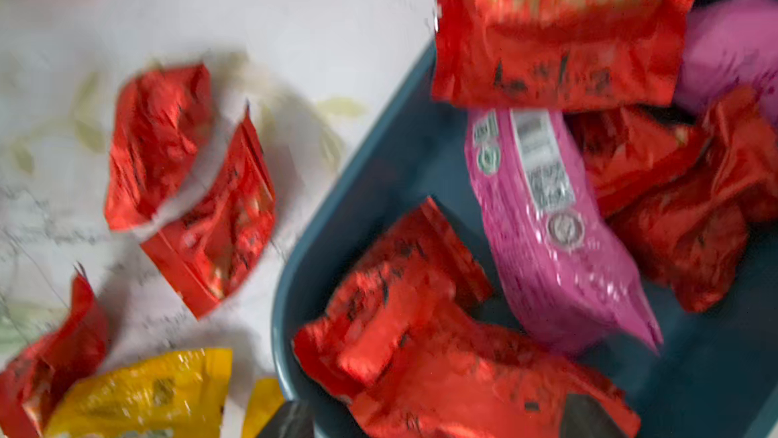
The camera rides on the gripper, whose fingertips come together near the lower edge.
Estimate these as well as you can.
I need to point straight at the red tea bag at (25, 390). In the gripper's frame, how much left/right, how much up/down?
The gripper should go 0.21 m to the left and 0.11 m down.
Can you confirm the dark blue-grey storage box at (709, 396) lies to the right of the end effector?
Yes.
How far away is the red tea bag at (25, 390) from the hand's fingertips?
0.25 m in a straight line.
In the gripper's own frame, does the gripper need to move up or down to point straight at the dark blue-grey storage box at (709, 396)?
Go down.
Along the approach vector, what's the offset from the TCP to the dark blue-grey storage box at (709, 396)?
Looks like 0.06 m.
